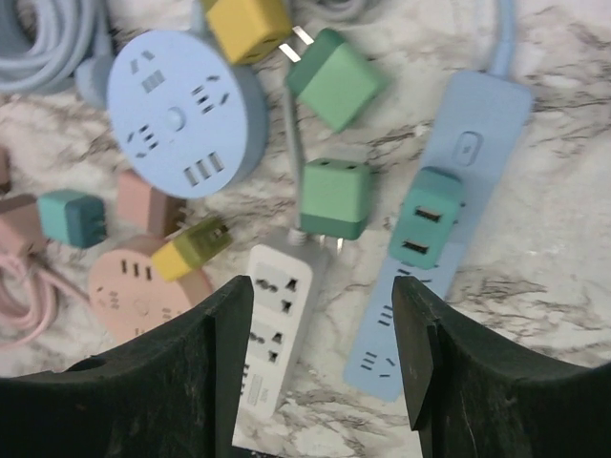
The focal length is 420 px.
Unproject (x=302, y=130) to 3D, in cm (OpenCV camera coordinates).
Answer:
(-0.2, -6.6, 27.9)

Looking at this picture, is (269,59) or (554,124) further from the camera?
(269,59)

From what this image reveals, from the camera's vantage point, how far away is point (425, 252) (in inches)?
7.86

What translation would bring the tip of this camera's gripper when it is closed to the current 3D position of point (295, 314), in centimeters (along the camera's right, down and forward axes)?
(-1.3, 4.2, 14.8)

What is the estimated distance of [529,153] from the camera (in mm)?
230

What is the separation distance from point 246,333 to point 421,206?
10.2 cm

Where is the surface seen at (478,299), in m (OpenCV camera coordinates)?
(0.119, 0.048, 0.273)

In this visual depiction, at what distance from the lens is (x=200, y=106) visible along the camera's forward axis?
269 millimetres

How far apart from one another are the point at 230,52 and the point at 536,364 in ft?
0.788

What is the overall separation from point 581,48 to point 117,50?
301mm

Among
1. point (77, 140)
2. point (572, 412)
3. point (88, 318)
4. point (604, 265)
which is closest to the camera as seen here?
point (572, 412)

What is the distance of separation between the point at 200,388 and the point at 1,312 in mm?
475

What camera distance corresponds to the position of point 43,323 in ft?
1.418

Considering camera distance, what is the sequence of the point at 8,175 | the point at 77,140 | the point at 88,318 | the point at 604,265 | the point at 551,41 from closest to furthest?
the point at 551,41 → the point at 604,265 → the point at 77,140 → the point at 8,175 → the point at 88,318

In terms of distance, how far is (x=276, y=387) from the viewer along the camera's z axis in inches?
13.01

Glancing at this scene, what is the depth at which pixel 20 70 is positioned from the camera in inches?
11.28

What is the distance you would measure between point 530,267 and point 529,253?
0.40 inches

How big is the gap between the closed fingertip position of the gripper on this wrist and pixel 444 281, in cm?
12.7

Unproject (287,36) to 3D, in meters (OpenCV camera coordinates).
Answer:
(-0.010, -0.114, 0.248)

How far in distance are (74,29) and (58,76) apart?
0.109 feet

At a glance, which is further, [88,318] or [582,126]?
[88,318]

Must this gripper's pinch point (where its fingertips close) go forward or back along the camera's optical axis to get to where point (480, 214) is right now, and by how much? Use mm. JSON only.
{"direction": "forward", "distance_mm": 77}

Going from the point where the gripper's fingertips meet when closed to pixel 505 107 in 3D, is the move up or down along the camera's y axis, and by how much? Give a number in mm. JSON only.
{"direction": "up", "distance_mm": 82}

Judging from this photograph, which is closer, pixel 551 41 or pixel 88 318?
pixel 551 41

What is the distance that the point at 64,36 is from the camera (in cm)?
27.7

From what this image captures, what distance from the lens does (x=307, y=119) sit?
27.5cm

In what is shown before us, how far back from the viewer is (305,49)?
0.258 meters
